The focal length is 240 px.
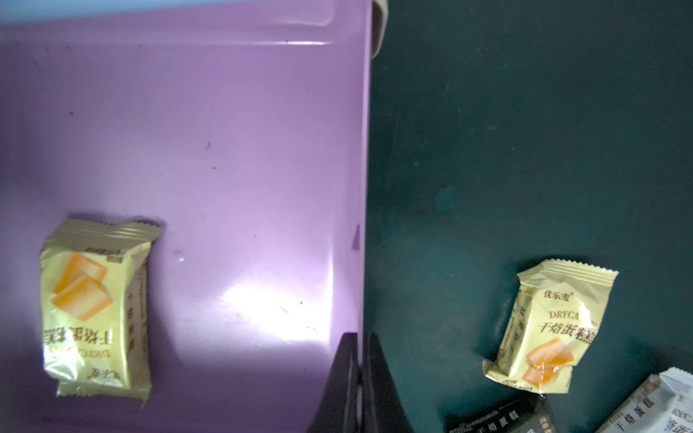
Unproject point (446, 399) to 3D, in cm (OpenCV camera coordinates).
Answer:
(7.1, 12.3, 17.3)

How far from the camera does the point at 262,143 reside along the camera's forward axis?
4.79 inches

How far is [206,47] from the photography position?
11.5 cm

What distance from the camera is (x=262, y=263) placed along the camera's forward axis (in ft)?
0.438

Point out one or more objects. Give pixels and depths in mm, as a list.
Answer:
- yellow packet (551, 329): 145 mm

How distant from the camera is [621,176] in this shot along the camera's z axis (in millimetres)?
139

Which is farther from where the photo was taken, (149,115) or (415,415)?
(415,415)

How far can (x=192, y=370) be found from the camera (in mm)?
145

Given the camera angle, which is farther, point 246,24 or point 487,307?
point 487,307

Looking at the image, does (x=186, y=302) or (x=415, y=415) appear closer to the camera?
(x=186, y=302)

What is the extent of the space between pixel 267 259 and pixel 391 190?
0.078 m

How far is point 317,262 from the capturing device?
0.132 metres

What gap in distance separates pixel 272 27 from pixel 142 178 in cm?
9.8

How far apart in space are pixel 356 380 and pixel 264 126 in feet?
0.356

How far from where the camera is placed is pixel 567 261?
14.9cm

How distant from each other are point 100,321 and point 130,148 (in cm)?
8.3

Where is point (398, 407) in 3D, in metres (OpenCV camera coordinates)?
(0.013, 0.046, 0.062)

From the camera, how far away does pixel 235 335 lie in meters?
0.141
